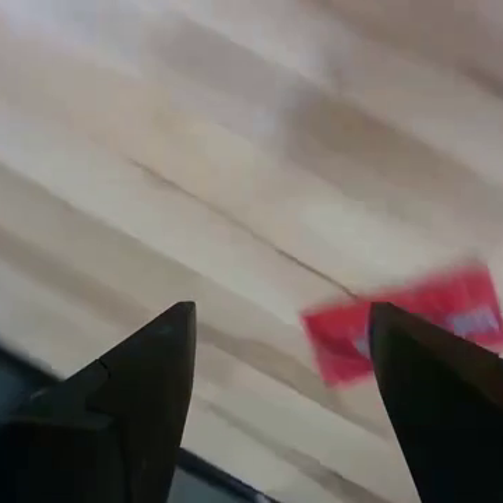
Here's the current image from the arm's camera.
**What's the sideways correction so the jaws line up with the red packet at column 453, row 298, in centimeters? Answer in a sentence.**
Measured sideways from the fingers, the position of the red packet at column 453, row 298 is 11.2 cm right.

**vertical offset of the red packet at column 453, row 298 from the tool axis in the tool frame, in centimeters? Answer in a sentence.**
The up/down move of the end effector in its own frame that lines it up with the red packet at column 453, row 298 is 6.7 cm down.

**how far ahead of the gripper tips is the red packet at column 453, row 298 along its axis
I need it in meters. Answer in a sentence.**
Depth-wise, along the approach, the red packet at column 453, row 298 lies in front of the fingers by 0.150 m.

